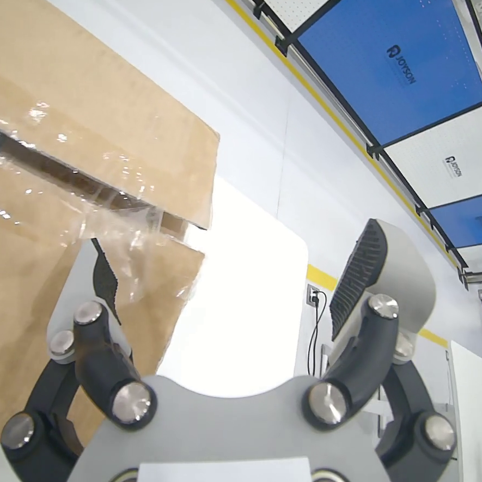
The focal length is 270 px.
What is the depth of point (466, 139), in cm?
243.9
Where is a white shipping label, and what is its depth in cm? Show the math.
Location: (261, 478)
Opposite edges: (137, 478), (311, 478)
Span in pixels = 311 - 137 = 174 px
True span ~ 3.3 cm
Depth = focal length * true span / span in pixels = 270 * 3.3 / 174 = 5.1 cm
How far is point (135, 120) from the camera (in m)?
0.184
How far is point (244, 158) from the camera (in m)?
1.434
